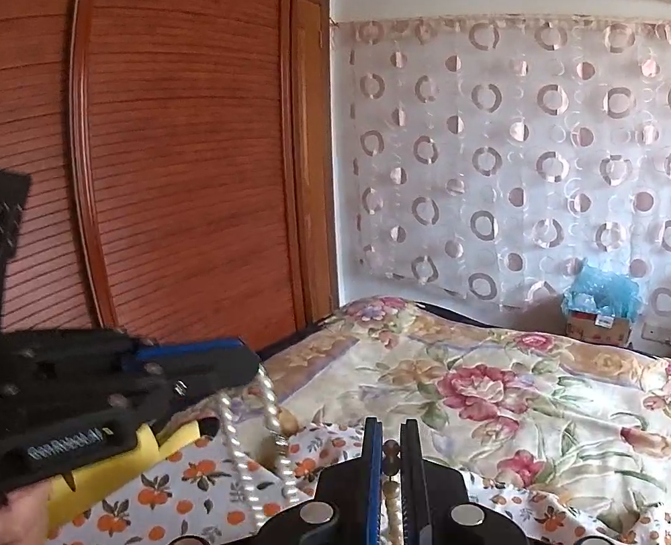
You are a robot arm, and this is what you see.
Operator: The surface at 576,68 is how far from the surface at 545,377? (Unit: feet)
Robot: 4.6
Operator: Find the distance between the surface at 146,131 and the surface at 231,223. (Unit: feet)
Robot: 1.3
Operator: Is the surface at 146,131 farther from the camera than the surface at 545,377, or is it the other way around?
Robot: surface at 545,377
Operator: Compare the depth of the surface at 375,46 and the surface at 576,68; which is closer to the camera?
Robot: surface at 576,68
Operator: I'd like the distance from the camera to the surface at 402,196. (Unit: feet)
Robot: 7.1
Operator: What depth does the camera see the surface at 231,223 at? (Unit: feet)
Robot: 3.9
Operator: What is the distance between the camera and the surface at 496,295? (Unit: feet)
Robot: 6.5
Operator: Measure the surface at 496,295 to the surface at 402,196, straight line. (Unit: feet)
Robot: 2.3
